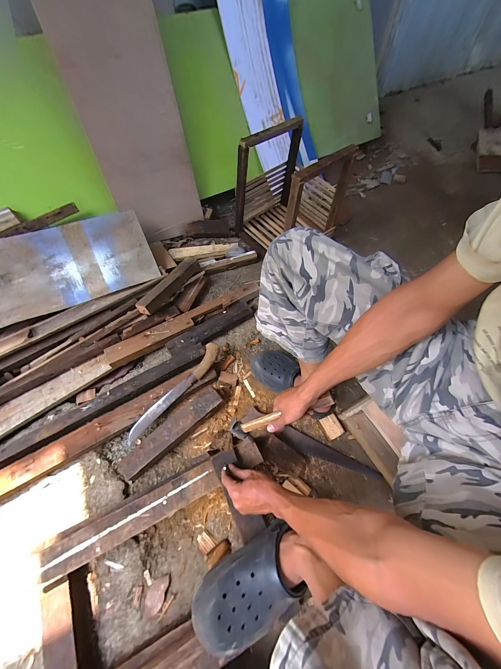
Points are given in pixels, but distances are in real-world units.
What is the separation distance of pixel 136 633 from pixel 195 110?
1.726 m

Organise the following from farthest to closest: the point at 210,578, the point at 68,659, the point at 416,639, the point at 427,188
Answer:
1. the point at 427,188
2. the point at 68,659
3. the point at 210,578
4. the point at 416,639

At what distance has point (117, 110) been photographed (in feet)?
3.000

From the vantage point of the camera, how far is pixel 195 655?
463 mm

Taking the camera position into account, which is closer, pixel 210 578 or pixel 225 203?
pixel 210 578

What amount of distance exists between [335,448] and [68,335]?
928mm

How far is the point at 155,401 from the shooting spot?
28.94 inches

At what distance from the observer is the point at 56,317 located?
2.728 feet

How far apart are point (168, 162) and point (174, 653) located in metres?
1.415

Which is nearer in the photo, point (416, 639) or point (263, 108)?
point (416, 639)

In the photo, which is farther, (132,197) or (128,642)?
(132,197)

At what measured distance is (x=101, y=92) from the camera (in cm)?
85.9

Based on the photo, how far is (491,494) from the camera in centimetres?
30.0

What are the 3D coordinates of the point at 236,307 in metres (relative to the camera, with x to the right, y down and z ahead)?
(-0.050, -0.096, 0.895)

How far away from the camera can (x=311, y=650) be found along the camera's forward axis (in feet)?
0.804

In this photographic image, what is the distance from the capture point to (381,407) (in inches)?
19.61

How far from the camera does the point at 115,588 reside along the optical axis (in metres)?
0.576

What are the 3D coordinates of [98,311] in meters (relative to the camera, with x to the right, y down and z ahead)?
(-0.522, -0.079, 0.853)

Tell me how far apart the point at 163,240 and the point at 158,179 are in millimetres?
233

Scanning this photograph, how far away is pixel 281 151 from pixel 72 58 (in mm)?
892

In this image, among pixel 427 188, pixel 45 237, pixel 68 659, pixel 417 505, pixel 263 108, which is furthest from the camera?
pixel 427 188

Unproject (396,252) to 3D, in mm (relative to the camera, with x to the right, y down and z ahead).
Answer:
(683, -383, 1161)

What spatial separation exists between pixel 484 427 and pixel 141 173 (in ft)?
4.049
